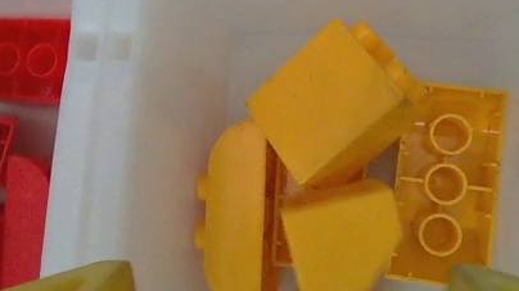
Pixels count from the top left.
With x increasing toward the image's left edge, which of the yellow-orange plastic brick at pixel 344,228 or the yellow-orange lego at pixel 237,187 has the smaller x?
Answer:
the yellow-orange plastic brick
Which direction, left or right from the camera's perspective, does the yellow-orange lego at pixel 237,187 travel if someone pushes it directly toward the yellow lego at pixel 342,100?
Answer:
right
